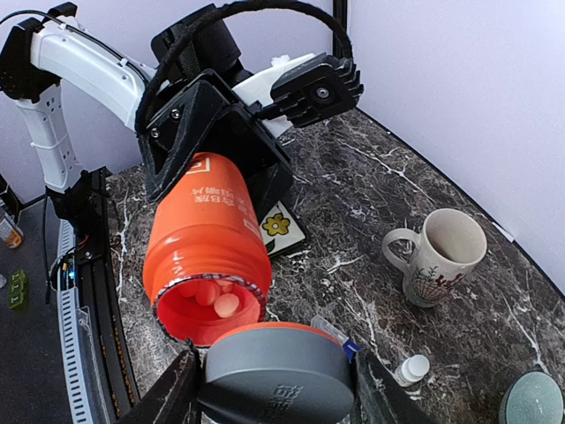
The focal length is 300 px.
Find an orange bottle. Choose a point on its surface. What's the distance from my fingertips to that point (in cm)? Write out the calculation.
Where the fingertips would meet: pixel (275, 366), depth ≈ 9.4 cm
Orange bottle: pixel (205, 238), depth ≈ 10.7 cm
Forward = object depth − fingertip depth = 10.7 − 9.4 = 1.3 cm
Right of the fingertips ≈ -2.5 cm
Down from the fingertips ≈ -4.2 cm
Total distance = √(forward² + right² + down²) = √(1.3² + (-2.5)² + (-4.2)²) = 5.1 cm
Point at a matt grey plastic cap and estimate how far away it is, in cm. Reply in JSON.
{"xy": [283, 375], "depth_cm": 7.3}
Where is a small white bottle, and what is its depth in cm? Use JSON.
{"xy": [412, 370], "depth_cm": 30.5}
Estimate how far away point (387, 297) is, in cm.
43.6
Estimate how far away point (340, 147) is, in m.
0.692
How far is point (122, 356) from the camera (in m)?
0.392
